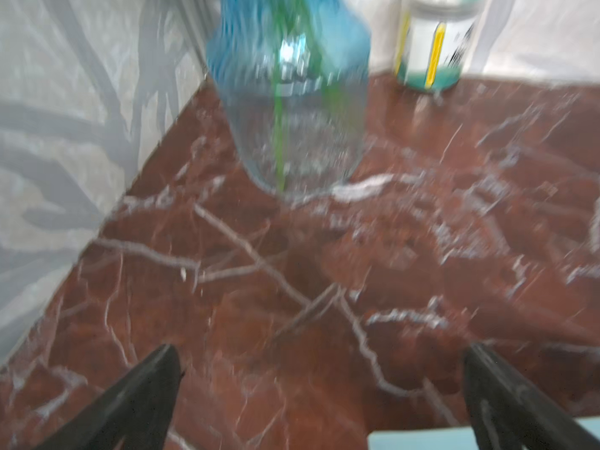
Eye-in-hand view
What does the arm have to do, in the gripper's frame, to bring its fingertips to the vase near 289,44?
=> Left by 1.8 centimetres, up by 8.7 centimetres, forward by 13.0 centimetres
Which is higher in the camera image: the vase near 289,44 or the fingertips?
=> The vase near 289,44
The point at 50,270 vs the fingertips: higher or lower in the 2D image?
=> Higher
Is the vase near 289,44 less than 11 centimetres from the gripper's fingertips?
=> No
